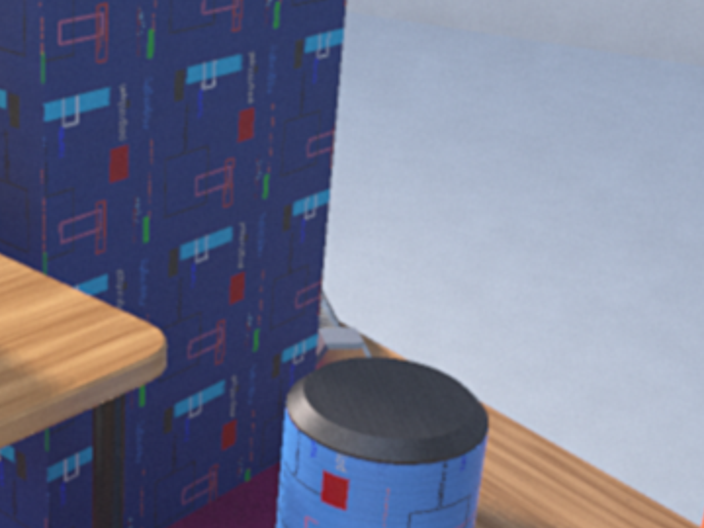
Q: Tell me which of point (34, 290) and point (202, 237) sits nearer to the lens. Return JSON.
A: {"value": "point (34, 290)"}
Q: Tell me which of point (268, 415) and the box at (141, 188) sits nearer to the lens. Return JSON.
A: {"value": "box at (141, 188)"}
Q: Tell me which of point (642, 448) and point (255, 394) sits nearer to the lens. Return JSON.
A: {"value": "point (255, 394)"}
